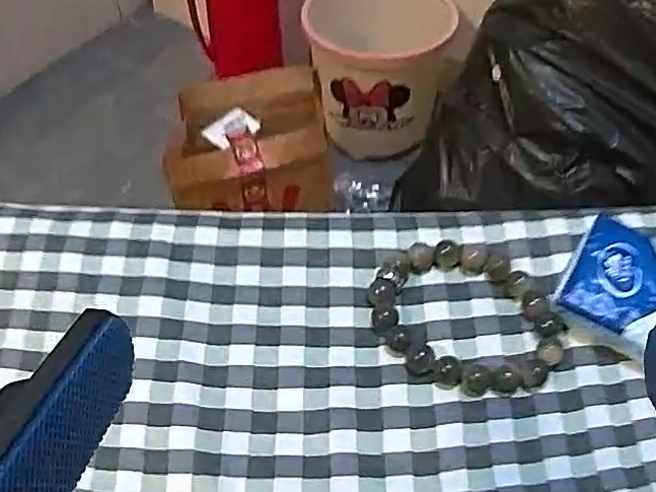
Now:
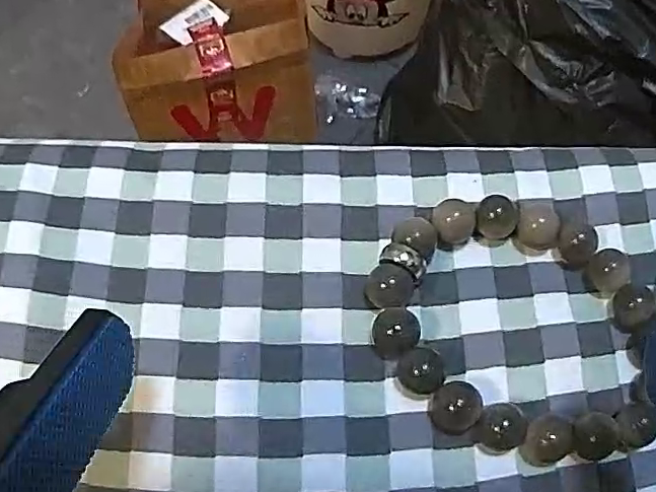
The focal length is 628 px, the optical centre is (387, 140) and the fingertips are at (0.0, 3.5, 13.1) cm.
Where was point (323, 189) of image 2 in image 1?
[335, 239]
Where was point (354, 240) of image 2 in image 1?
[361, 269]
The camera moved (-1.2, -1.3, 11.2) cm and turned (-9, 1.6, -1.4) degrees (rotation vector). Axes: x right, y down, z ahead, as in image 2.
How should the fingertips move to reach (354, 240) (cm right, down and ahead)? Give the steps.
Match in image 1: (361, 269)
Lens distortion: small
Corrected for the turn = (361, 269) rotated by (9, -1.6, 1.4) degrees = (342, 168)
Parallax in y = 168 - 240 = -72 px
Pixels from centre = 168 - 140 = 28 px
Depth = (focal length * move down - pixels from centre * move ahead) / parallax = (628 * (-1.3) - 28 * 11.2) / (-72) = (-816.4 - 313.6) / (-72) = -1130 / (-72) = 15.7 cm
Right of the camera = (x - centre x) * depth / focal length = (354 - 387) * 15.7 / 628 = -0.8 cm
Down from the camera = (y - centre y) * depth / focal length = (240 - 140) * 15.7 / 628 = 2.5 cm
From the fingertips = (right, down, depth) - fingertips = (-0.8, 2.5, 15.7) - (0.0, 3.5, 13.1) = (-0.8, -1.0, 2.6) cm
Between the fingers? no
